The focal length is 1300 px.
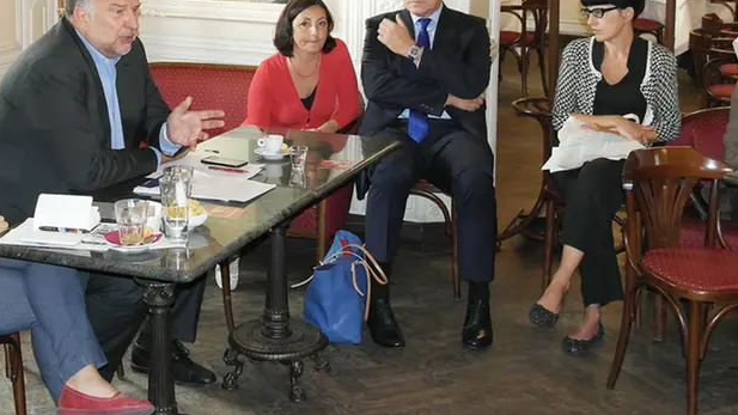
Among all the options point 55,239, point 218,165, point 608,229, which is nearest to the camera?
point 55,239

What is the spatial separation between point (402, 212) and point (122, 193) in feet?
5.41

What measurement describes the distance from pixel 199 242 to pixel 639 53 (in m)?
2.64

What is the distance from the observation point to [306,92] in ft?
18.8

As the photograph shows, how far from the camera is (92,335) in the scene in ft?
12.5

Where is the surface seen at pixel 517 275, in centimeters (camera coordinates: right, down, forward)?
(69, 32, 609)

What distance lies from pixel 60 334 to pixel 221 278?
1.40 metres

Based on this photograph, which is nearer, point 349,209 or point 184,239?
point 184,239

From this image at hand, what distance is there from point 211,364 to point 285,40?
1513 millimetres

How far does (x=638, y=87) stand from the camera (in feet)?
17.8

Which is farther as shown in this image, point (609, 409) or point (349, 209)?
point (349, 209)

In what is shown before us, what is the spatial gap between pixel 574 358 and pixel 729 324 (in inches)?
32.8

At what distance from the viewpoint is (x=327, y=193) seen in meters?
4.23

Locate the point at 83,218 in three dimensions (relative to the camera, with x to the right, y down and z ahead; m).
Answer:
(-0.77, 0.03, 3.52)

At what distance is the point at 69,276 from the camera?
12.5 feet

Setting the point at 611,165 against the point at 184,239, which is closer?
the point at 184,239

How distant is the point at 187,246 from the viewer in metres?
3.47

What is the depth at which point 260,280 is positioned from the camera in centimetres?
590

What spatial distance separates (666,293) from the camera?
453cm

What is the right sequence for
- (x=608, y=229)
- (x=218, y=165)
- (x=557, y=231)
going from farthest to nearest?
(x=557, y=231), (x=608, y=229), (x=218, y=165)

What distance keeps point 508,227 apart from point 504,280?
0.60 meters

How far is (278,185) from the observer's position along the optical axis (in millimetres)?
4117

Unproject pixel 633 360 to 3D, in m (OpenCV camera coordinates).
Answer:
(1.03, 0.59, 5.09)
